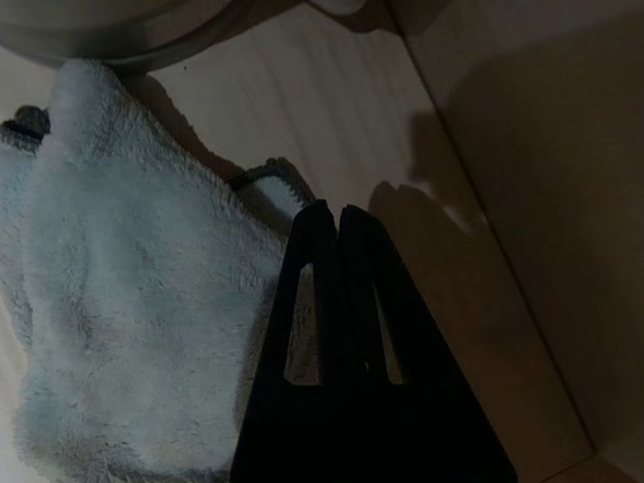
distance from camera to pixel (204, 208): 17.7 cm
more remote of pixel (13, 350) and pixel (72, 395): pixel (13, 350)
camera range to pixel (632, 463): 20.9 cm
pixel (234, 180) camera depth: 21.4 cm
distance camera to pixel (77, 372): 17.5 cm
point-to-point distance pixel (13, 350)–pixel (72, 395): 5.4 cm
